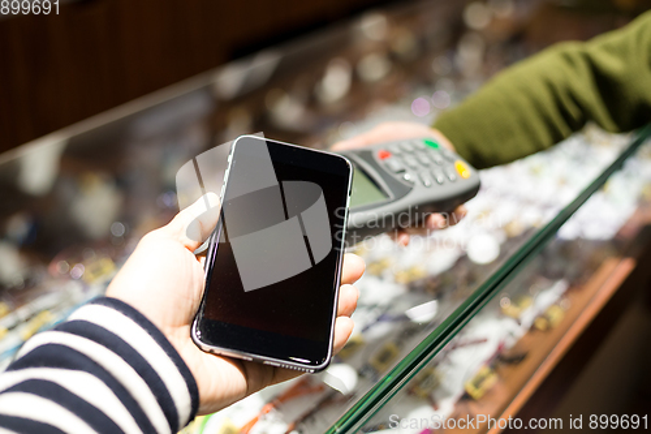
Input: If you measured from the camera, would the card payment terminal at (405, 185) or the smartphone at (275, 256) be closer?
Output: The closer one is the smartphone.
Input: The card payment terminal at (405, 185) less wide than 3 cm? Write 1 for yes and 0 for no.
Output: 0
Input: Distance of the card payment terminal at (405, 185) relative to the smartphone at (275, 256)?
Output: About 12.7 cm, straight-line.
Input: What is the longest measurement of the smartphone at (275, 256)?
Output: My estimate is 13.7 cm.
